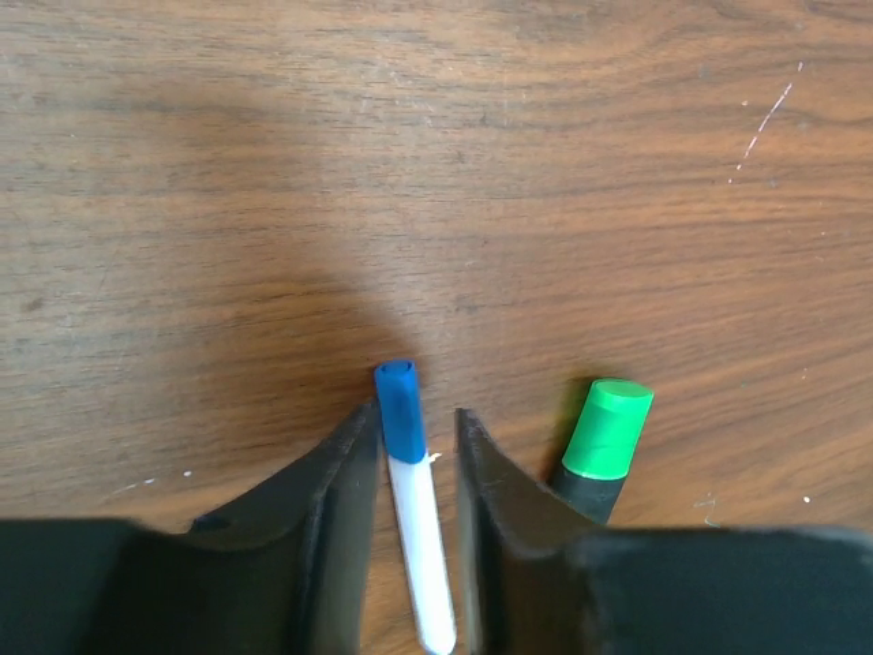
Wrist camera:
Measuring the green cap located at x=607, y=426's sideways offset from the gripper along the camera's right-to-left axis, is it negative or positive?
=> Negative.
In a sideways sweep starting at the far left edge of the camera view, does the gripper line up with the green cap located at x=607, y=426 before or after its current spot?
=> After.
